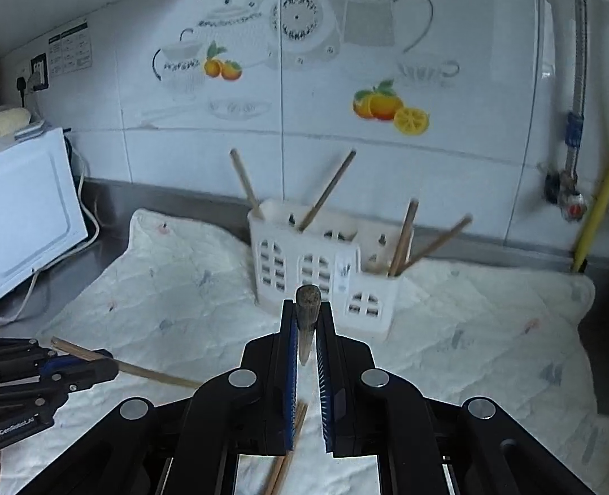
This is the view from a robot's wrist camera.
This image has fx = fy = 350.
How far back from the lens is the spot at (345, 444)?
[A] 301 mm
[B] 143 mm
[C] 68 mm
C

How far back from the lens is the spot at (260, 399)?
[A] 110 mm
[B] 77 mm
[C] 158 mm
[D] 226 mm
B

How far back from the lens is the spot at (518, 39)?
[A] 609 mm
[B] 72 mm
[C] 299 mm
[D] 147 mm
C

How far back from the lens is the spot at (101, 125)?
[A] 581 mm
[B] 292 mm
A

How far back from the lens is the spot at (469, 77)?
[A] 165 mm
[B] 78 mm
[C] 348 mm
C

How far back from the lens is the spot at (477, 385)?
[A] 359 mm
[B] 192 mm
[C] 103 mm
A

